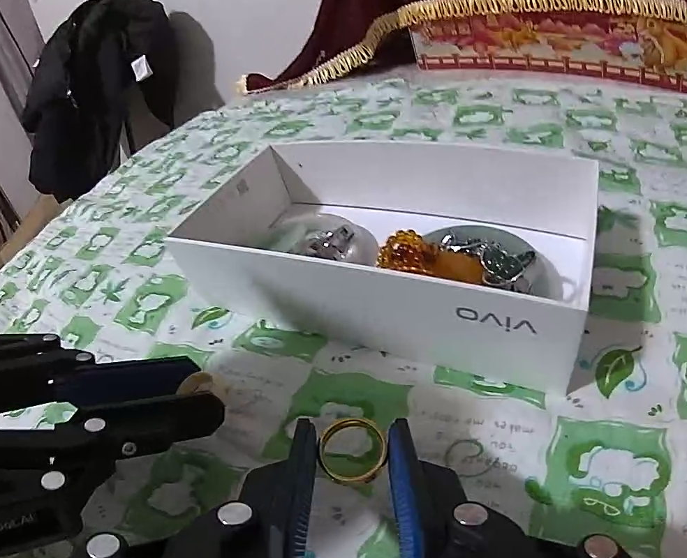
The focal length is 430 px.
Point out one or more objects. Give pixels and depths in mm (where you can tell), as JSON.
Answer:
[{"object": "gold ring", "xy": [352, 450]}, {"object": "black jacket", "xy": [95, 80], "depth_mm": 824}]

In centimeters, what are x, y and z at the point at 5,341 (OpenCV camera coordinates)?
(-14.8, 2.2, 14.2)

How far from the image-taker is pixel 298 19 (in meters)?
0.800

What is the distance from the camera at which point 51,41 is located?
0.769 m

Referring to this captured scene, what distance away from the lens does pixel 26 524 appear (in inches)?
2.82

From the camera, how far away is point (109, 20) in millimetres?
757

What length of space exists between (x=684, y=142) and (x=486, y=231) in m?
0.213

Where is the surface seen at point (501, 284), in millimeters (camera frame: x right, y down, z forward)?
(60, 1, 156)

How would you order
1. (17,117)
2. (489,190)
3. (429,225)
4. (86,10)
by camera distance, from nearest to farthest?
(489,190), (429,225), (86,10), (17,117)

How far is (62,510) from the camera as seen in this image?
8.2cm

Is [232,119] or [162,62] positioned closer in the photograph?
[232,119]

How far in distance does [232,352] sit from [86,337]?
4.47 inches

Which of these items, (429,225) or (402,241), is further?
(429,225)

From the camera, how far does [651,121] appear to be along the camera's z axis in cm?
26.8

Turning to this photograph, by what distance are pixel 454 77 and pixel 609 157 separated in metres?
0.257

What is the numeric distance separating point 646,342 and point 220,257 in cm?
18.0

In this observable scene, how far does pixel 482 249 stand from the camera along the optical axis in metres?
0.170

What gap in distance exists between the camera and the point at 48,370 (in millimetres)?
136
